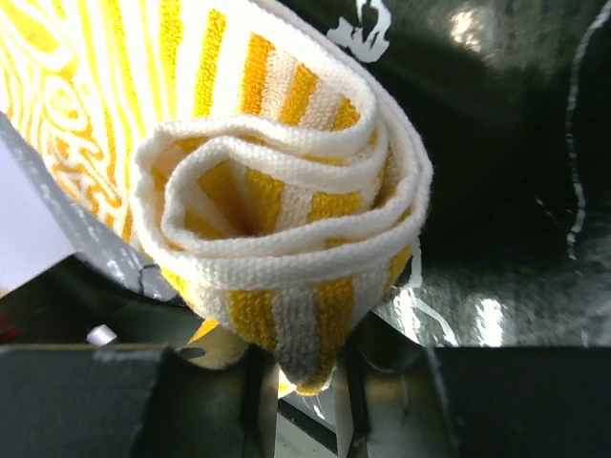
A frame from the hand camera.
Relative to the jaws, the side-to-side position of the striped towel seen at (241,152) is 1.3 cm left.
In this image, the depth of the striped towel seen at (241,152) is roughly 7.9 cm.
